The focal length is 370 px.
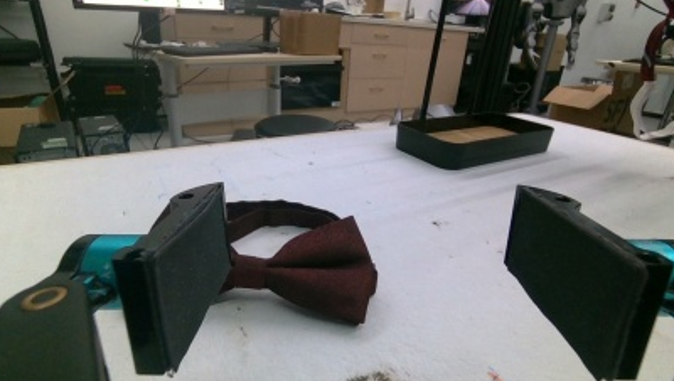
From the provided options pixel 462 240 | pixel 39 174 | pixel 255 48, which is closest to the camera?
pixel 462 240

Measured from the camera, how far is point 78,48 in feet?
8.155

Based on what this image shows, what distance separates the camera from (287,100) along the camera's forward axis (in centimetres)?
276.1

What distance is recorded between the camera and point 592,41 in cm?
370.2

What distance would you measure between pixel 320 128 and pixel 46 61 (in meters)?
1.786

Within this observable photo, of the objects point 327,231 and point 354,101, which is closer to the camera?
point 327,231

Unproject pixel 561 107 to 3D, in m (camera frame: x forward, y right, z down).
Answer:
(2.022, 1.244, -0.462)

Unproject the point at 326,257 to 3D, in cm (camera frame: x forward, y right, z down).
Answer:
(19.0, -0.6, 3.4)

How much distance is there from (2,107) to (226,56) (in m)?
1.283

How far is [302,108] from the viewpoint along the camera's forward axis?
284.7 cm

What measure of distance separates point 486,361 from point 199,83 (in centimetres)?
211.5

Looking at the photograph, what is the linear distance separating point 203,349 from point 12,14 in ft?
10.353

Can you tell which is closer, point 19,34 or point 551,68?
point 19,34

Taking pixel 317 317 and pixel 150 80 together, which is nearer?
pixel 317 317

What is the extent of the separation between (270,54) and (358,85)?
4.913 ft

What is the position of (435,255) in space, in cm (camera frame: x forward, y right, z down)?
(24.1, 6.4, 4.2)

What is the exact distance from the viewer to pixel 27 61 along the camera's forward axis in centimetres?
219.2

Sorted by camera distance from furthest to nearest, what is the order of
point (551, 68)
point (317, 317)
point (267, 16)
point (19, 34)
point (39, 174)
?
point (551, 68), point (19, 34), point (267, 16), point (39, 174), point (317, 317)

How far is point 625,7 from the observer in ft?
11.387

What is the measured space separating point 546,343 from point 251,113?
200.6 centimetres

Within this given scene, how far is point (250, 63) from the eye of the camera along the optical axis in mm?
1412

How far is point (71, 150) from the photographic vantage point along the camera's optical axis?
1.186 m

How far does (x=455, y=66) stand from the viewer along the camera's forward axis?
3.359 metres
